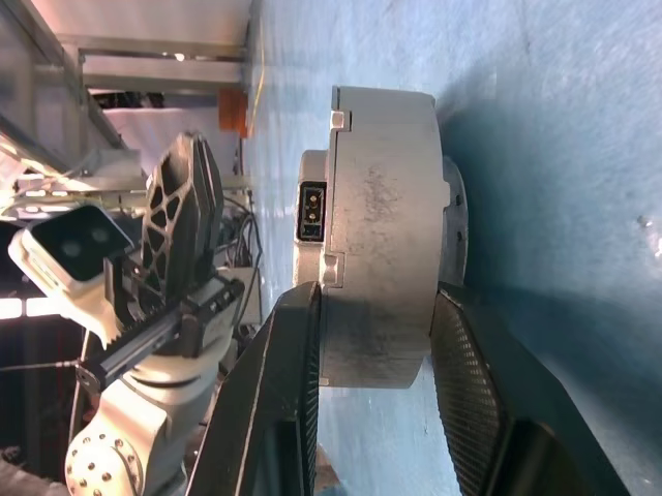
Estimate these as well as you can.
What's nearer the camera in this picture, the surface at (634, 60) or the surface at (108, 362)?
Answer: the surface at (634, 60)
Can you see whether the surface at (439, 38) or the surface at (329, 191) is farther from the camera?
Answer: the surface at (439, 38)
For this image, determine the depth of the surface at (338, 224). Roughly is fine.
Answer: approximately 9 centimeters
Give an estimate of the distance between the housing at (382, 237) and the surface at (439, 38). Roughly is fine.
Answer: approximately 8 centimeters
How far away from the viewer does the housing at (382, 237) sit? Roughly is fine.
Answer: approximately 9 centimeters
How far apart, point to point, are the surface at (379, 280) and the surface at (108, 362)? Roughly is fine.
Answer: approximately 11 centimeters
